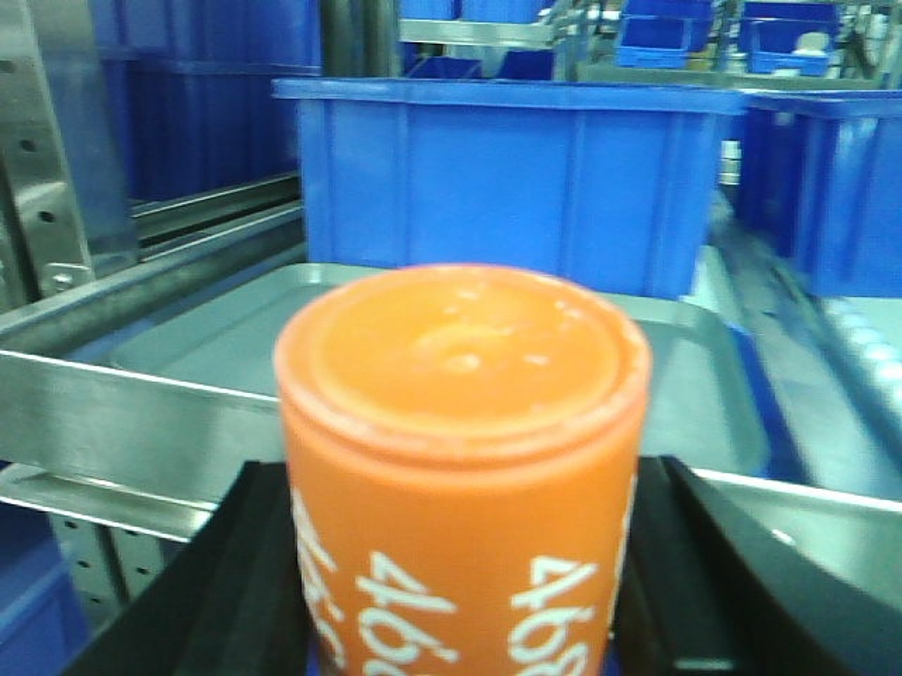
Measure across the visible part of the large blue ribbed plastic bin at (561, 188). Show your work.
Physical size ≈ 32.5 cm
Edges: (303, 180), (711, 193)
Size in the image = sqrt((711 - 303)^2 + (193 - 180)^2) = 408 px
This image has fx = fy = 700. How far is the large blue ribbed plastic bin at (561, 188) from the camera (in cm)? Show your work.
Distance = focal length * physical size / size in the image = 700 * 32.5 / 408 = 55.8 cm
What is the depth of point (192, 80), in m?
0.85
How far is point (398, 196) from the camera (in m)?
0.57
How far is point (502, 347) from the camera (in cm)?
8.6
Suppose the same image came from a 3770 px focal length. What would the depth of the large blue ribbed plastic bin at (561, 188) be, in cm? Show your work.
Distance = focal length * physical size / size in the image = 3770 * 32.5 / 408 = 300.3 cm
